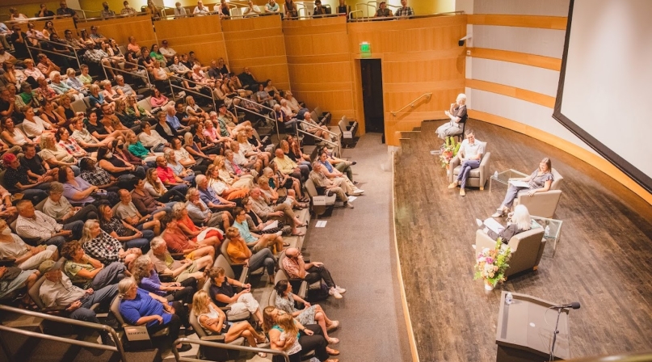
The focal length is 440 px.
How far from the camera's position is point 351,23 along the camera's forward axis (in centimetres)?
975

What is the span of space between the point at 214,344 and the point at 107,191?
3004 mm

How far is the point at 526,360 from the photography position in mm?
3096

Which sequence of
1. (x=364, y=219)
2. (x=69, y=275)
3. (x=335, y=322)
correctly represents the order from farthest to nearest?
(x=364, y=219), (x=335, y=322), (x=69, y=275)

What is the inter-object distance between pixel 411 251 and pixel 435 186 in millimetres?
1792

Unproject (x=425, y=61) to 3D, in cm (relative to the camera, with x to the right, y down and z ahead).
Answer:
(214, -258, 946)

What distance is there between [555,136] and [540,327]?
17.3 ft

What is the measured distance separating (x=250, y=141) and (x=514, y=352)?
5960mm

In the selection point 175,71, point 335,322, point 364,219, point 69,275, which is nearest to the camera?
point 69,275

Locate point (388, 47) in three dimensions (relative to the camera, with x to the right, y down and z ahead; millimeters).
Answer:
(1357, -2917, 9594)

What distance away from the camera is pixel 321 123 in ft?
32.4

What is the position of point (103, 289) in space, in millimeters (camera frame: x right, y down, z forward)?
(-2000, 974, 3943)

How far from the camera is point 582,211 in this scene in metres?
5.46

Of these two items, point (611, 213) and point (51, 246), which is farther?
point (611, 213)

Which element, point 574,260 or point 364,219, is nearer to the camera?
point 574,260

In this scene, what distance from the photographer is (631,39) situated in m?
4.29

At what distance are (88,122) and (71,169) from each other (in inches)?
54.7

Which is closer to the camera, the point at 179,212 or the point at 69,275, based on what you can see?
the point at 69,275

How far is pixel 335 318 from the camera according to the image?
4.89 metres

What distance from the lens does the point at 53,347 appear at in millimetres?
3479

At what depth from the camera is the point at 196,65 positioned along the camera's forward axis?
9.41 meters

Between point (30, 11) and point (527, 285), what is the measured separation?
12.2 meters

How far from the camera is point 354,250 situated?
6086 mm
